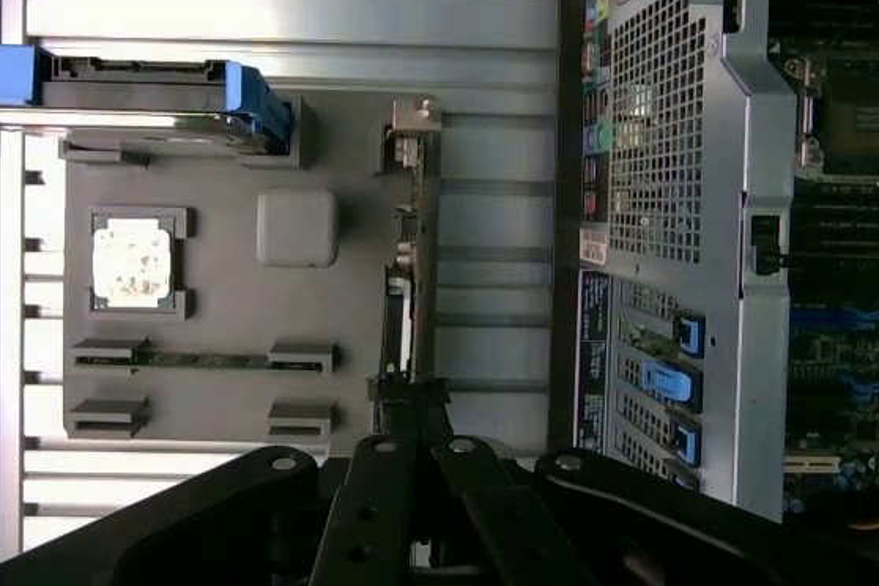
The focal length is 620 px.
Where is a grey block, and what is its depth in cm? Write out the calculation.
Location: (298, 224)
Opposite edges: (257, 229), (337, 229)
Size in pixels = 337 − 257 = 80 px
Real size ≈ 2.9 cm
Distance = focal length × real size / size in pixels = 620 × 2.9 / 80 = 22.5 cm
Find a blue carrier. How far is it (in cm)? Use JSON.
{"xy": [0, 74], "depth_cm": 20.8}
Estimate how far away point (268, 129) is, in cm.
26.6
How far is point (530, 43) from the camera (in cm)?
37.1
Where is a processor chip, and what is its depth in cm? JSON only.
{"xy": [134, 260], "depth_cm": 34.8}
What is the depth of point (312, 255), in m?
0.224
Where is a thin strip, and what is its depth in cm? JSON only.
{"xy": [405, 246], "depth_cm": 29.7}
